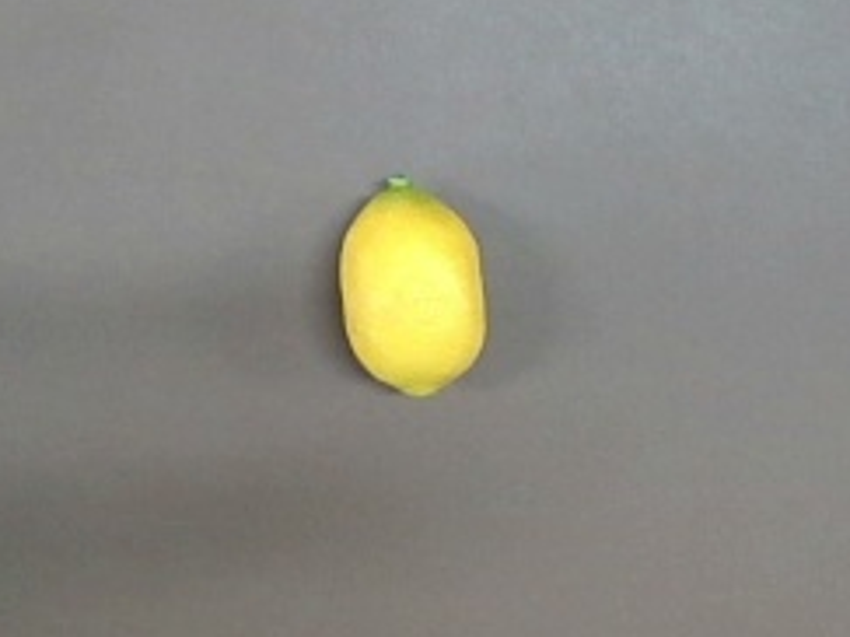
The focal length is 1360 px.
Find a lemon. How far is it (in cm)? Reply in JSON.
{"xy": [411, 271], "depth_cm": 55.0}
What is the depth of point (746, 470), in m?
0.623
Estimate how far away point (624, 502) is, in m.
0.624
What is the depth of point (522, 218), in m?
0.602
